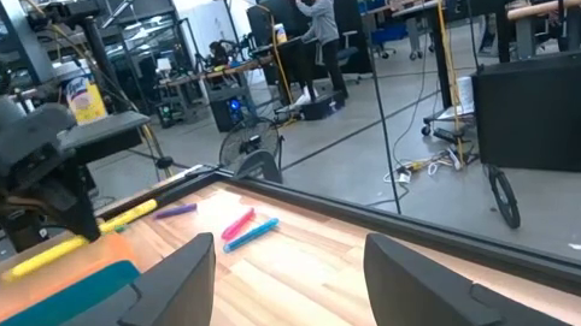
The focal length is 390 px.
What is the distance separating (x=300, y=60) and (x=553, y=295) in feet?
14.391

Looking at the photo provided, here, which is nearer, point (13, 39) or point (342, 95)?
point (13, 39)

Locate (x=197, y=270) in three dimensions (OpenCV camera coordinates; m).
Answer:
(-0.020, 0.022, 0.079)

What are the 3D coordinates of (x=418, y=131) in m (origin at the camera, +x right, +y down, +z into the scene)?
(0.991, -0.240, 3.153)

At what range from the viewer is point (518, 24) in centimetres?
233.4

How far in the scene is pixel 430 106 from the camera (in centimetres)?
362.3

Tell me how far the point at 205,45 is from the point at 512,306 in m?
5.385

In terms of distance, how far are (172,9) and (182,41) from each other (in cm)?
41.9

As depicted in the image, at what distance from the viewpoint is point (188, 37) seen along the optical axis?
506.7 centimetres

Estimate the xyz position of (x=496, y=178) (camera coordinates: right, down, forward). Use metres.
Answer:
(0.944, 0.076, 1.884)

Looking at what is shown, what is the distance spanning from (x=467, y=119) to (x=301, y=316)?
2687 mm

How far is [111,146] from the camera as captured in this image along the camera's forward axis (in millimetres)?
962

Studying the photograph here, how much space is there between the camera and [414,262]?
8.6 cm

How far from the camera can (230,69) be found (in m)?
4.624

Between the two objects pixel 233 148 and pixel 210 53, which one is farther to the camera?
pixel 210 53

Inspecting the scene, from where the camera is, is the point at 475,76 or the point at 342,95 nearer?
the point at 475,76

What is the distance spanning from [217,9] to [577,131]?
163.76 inches

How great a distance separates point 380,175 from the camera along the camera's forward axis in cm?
265.8

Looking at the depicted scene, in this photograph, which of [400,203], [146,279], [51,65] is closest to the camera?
[146,279]

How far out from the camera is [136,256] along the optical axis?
1.877ft

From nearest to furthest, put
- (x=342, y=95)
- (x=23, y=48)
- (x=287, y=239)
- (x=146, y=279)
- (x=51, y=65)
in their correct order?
(x=146, y=279)
(x=287, y=239)
(x=23, y=48)
(x=51, y=65)
(x=342, y=95)

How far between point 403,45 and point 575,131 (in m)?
3.594

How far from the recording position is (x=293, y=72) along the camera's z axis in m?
4.685
